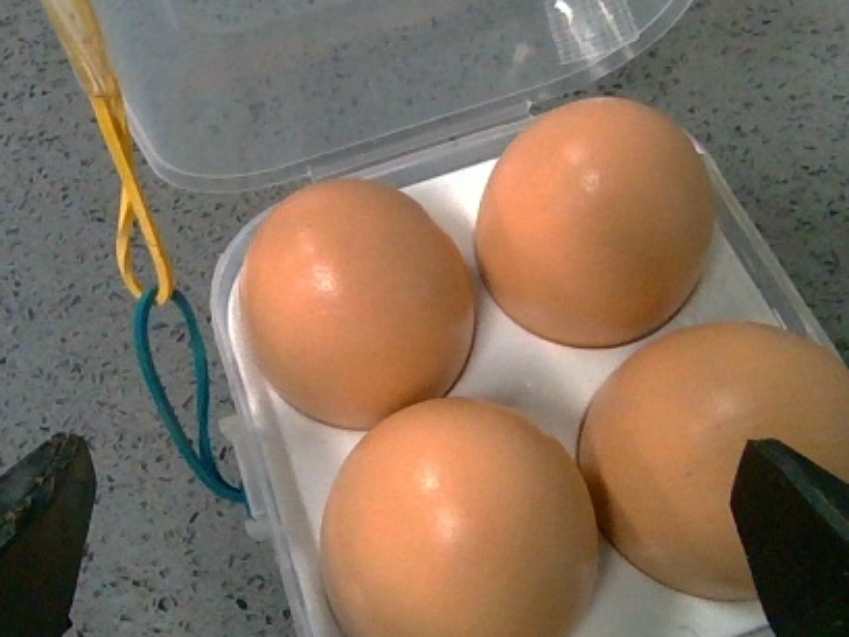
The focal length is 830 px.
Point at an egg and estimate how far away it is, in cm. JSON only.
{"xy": [459, 548], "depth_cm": 11.2}
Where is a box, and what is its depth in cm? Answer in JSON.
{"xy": [530, 370], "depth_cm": 14.8}
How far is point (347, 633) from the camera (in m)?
0.12
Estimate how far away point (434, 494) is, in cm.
11.5
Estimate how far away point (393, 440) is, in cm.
12.4
